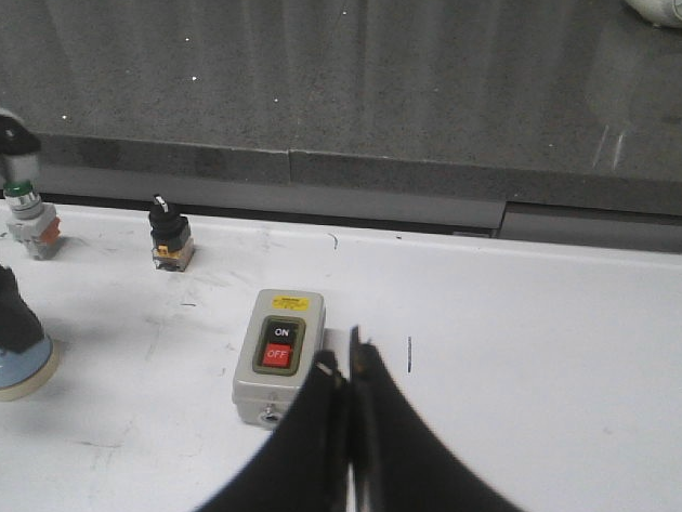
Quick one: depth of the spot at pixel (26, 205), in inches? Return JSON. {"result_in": 19.3}
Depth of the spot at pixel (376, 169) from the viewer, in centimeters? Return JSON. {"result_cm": 51.1}
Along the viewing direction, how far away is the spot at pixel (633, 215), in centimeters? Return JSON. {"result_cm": 53.0}
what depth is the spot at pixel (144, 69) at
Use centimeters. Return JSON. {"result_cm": 65.1}
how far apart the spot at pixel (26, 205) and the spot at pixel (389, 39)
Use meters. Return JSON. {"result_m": 0.503}
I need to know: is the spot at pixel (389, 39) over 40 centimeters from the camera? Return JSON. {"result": true}
